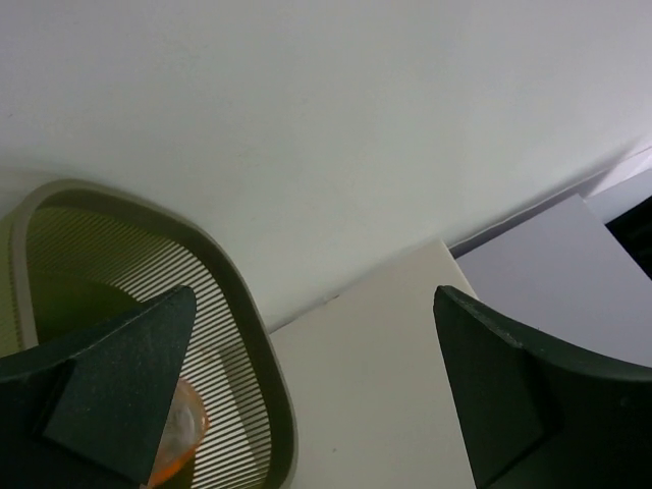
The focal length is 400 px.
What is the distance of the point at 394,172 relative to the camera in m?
0.483

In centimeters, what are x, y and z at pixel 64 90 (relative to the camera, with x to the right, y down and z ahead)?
(-14.9, -9.0, 22.2)

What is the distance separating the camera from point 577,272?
2.838 ft

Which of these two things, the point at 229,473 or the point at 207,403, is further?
the point at 207,403

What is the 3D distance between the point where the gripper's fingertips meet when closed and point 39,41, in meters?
0.188

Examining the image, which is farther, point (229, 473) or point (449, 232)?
point (449, 232)

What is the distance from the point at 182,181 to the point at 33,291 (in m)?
0.161

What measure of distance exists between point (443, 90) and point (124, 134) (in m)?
0.278

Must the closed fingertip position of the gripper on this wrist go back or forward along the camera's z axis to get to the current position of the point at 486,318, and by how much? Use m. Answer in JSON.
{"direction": "back", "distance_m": 0.043}

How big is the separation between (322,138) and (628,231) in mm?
2118

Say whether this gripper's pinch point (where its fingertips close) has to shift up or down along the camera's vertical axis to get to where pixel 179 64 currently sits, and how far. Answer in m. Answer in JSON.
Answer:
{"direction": "up", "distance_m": 0.128}

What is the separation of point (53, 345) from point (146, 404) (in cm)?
3.2

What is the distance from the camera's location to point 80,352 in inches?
3.31

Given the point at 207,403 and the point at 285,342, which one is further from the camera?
the point at 285,342

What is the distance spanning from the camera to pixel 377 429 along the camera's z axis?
2.631ft

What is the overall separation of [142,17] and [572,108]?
55.0 cm

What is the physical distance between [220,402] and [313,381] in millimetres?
494

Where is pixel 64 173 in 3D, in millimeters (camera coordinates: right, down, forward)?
(-182, -53, 272)

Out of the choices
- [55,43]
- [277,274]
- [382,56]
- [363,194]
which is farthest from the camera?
[277,274]

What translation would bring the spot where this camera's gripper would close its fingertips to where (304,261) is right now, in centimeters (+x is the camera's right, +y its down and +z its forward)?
(-3.3, 0.1, 47.4)

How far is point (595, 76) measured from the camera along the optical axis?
0.486m

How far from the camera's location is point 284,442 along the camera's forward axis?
1.155 ft

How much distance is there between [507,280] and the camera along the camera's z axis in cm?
91.1

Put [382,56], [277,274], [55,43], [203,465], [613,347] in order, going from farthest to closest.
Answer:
[613,347], [277,274], [203,465], [382,56], [55,43]

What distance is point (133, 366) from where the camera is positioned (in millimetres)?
104

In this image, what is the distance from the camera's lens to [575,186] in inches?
36.26

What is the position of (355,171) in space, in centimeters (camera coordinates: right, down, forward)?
(2.9, -8.7, 44.2)
